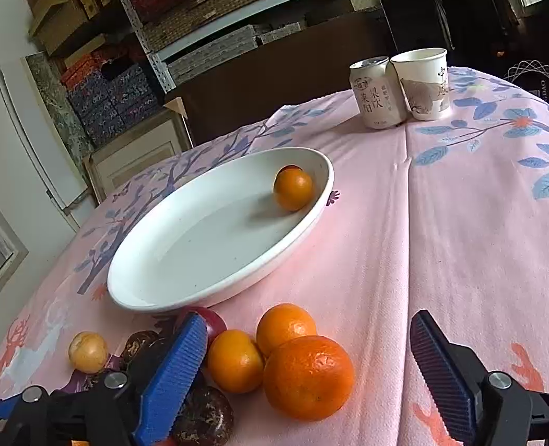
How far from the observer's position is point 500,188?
8.02 inches

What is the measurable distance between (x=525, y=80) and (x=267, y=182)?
1.075 metres

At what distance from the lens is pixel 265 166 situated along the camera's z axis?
15.53 inches

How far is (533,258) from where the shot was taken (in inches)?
5.84

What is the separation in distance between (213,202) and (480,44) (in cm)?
248.0

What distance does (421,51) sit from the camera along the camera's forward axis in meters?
0.348

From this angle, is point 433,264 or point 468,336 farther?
point 433,264

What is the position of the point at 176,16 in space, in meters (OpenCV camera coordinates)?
(-0.406, -0.803, 1.032)

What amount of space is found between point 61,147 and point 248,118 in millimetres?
1000

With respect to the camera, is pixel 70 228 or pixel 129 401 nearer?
pixel 129 401

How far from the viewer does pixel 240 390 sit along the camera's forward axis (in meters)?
0.166

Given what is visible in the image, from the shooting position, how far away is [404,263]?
203 mm

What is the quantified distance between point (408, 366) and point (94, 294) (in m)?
0.377

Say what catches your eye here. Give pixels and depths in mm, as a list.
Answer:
- large orange (307, 377): 132 mm

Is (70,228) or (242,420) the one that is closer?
(242,420)

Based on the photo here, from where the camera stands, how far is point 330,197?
310mm

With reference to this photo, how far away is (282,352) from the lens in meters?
0.143

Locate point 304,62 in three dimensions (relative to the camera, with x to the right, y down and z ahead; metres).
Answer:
(0.096, -0.585, 1.066)
